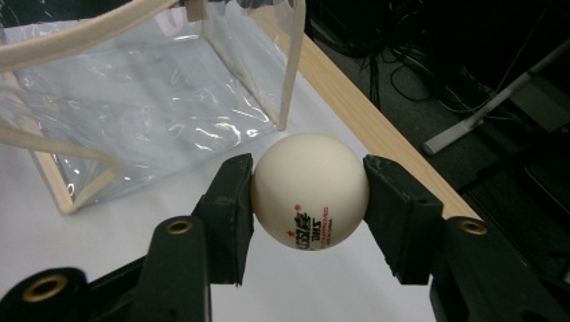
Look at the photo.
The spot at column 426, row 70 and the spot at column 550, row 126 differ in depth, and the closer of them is the spot at column 550, row 126.
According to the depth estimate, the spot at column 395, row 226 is 0.08 m from the camera.
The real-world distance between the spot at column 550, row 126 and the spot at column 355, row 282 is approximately 1.41 m.
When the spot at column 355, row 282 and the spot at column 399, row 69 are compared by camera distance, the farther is the spot at column 399, row 69.
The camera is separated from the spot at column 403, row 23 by 1.66 m.
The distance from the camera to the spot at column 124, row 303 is 0.06 m.
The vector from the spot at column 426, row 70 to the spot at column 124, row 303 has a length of 1.89 m.
